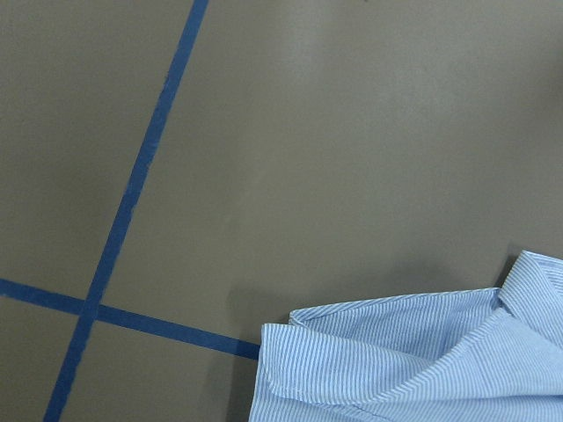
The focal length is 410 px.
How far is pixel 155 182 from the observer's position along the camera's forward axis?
27.1 centimetres

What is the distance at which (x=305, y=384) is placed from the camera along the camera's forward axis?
23.8 cm

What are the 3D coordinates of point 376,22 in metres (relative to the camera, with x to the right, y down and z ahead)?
(0.075, -0.151, 0.322)

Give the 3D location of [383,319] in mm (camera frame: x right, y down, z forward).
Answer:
(71, 74, 286)

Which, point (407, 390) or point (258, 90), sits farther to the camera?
point (258, 90)

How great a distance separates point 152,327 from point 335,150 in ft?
0.570

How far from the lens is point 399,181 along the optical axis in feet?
1.005

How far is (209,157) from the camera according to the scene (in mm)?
280

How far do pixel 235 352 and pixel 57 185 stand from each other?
0.509 feet

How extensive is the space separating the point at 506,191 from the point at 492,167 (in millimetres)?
22

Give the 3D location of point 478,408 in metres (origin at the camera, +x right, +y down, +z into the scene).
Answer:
(0.126, 0.125, 0.260)

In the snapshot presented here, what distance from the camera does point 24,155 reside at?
25.7cm

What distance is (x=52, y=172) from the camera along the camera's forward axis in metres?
0.259

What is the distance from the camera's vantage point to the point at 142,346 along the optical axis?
0.838 ft

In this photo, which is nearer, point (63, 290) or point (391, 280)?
point (63, 290)

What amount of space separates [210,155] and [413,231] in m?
0.158

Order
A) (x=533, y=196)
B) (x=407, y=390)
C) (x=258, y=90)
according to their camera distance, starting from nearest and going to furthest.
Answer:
(x=407, y=390), (x=258, y=90), (x=533, y=196)

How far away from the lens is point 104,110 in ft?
0.888

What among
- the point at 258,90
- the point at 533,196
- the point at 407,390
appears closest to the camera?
the point at 407,390

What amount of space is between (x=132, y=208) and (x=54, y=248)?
0.052 m

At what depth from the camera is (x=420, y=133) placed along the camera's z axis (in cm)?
31.6

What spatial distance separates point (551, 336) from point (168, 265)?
0.950 feet

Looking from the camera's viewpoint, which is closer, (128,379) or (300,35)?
(128,379)
